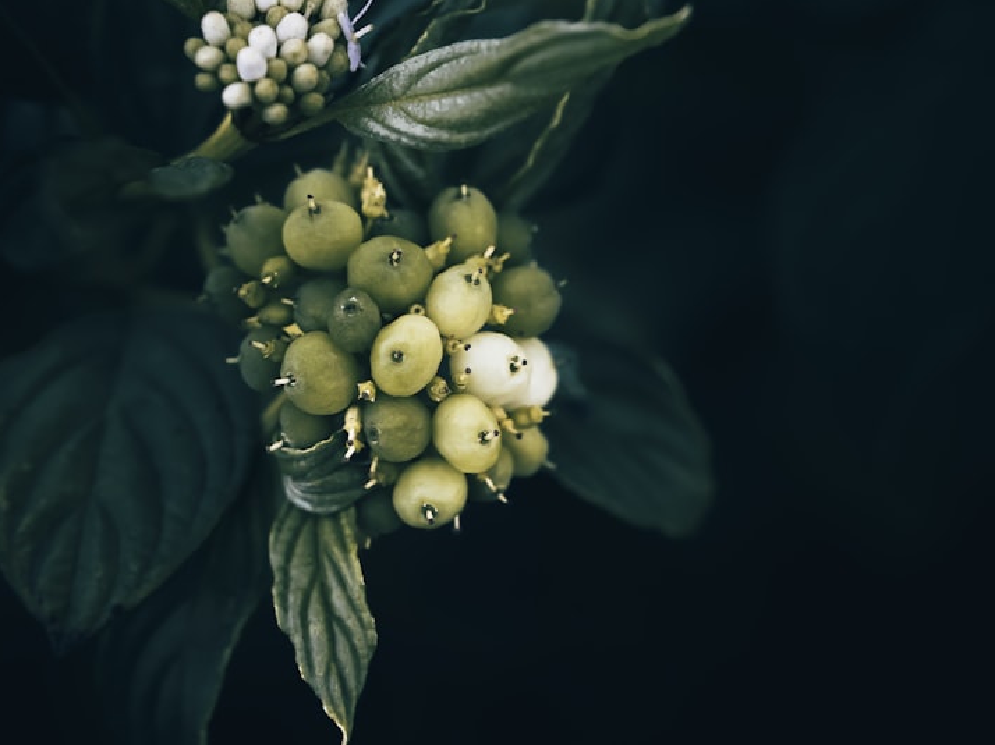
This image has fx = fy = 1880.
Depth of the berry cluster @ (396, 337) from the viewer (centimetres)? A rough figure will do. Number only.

17

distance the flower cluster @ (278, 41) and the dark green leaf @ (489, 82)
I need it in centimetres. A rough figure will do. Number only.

3

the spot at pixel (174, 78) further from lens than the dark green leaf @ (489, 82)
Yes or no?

yes

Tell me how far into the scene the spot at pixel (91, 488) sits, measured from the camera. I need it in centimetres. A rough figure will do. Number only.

20

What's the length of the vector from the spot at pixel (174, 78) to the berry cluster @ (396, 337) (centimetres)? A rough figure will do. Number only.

7

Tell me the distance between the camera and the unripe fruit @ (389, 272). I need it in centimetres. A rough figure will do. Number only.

18

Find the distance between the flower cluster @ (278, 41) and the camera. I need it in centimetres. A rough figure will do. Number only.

18

